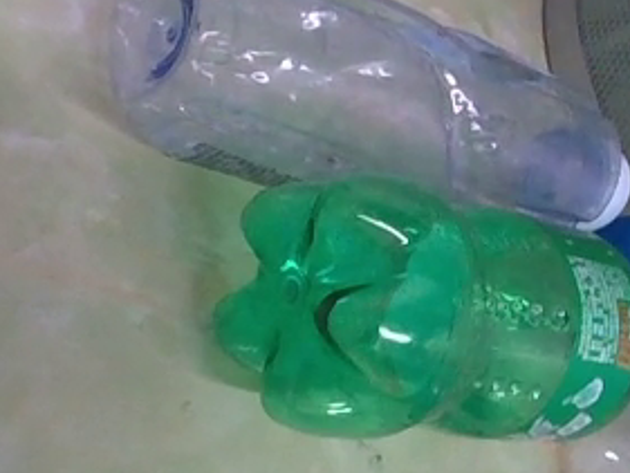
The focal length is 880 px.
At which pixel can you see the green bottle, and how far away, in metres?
(442, 312), 0.189 metres

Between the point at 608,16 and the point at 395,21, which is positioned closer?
the point at 395,21

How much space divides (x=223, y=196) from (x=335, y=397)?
0.071 metres

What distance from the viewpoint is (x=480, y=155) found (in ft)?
0.758

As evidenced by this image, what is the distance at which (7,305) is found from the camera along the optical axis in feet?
0.597

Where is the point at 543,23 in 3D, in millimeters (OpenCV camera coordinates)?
(100, -94, 401)

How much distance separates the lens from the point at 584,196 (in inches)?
10.67

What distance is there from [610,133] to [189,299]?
14.8 centimetres

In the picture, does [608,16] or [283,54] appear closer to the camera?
[283,54]

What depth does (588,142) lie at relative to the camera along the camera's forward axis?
0.272 meters

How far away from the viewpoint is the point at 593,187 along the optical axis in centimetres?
27.5

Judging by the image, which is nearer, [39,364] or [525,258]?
[39,364]

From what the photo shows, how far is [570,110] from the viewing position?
269 millimetres

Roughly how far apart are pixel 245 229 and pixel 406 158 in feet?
0.140

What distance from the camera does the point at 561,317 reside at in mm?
214

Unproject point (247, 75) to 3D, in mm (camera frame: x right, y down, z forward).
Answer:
(-15, -34, 188)

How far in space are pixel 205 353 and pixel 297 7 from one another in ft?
0.276

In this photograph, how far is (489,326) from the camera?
0.652 ft
